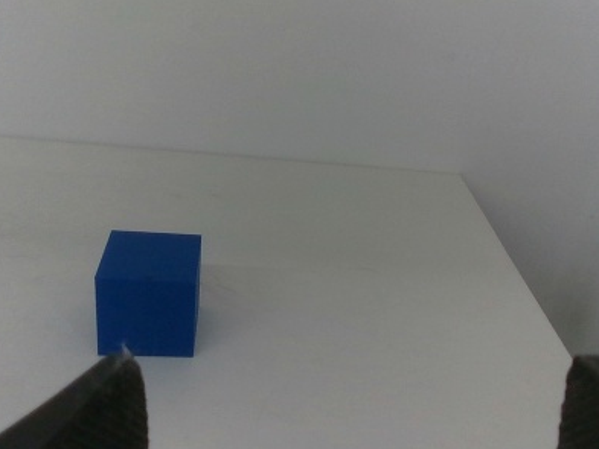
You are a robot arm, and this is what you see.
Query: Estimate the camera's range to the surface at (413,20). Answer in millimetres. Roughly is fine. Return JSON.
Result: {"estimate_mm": 599}
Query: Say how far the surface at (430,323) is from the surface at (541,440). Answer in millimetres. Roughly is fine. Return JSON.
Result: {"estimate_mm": 107}
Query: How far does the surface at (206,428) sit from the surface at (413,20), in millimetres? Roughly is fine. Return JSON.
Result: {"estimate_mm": 408}
